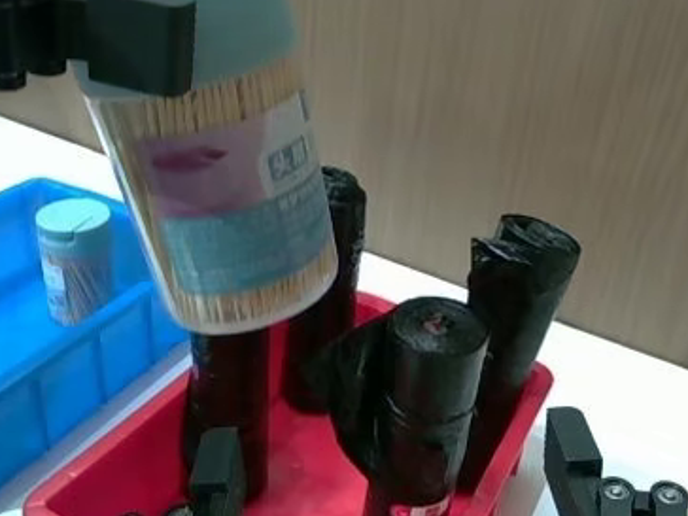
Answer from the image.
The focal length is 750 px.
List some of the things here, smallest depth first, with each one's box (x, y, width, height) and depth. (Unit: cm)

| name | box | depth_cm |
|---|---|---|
| black plastic bag roll | [181, 329, 89, 170] | 36.5 |
| black plastic bag roll | [459, 214, 123, 277] | 38.4 |
| black plastic bag roll | [282, 166, 85, 248] | 46.1 |

